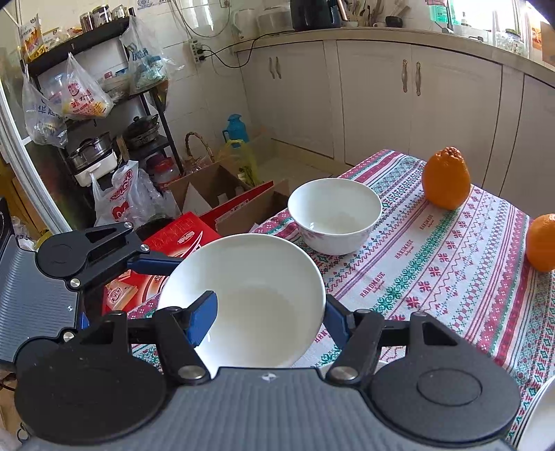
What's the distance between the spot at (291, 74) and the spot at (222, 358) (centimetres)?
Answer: They're about 148.4 cm apart.
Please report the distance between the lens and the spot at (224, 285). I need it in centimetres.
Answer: 17.5 cm.
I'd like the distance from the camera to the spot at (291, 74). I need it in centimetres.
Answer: Roughly 123.8 cm from the viewpoint.
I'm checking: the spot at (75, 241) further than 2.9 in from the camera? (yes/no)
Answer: yes
